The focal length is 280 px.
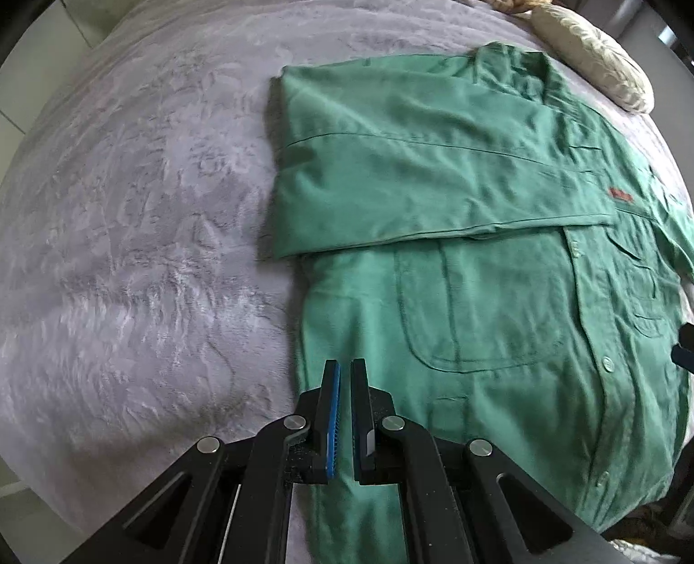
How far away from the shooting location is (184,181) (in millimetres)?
199

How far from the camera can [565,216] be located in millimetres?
190

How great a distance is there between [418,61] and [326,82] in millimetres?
113

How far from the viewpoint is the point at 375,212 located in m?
0.18

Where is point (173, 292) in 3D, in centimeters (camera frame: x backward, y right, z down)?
(-18.6, -13.4, 0.6)

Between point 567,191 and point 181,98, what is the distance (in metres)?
0.42

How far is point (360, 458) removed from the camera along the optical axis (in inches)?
2.51

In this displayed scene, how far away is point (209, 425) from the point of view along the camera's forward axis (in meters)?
0.16

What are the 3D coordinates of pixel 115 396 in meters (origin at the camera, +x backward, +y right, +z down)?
(-0.157, -0.193, 0.092)

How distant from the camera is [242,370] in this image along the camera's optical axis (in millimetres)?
173

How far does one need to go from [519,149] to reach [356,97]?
161mm

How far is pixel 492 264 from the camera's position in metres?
0.16

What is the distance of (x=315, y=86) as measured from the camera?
22.5 cm

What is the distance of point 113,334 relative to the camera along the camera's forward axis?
0.17 meters

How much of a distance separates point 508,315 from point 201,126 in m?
0.30

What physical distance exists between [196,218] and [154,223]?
4.2 centimetres

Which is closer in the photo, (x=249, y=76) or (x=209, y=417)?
(x=209, y=417)

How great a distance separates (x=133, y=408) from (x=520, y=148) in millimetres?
409

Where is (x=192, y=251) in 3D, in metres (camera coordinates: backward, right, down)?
(-0.192, -0.119, -0.025)

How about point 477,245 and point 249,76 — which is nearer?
point 477,245
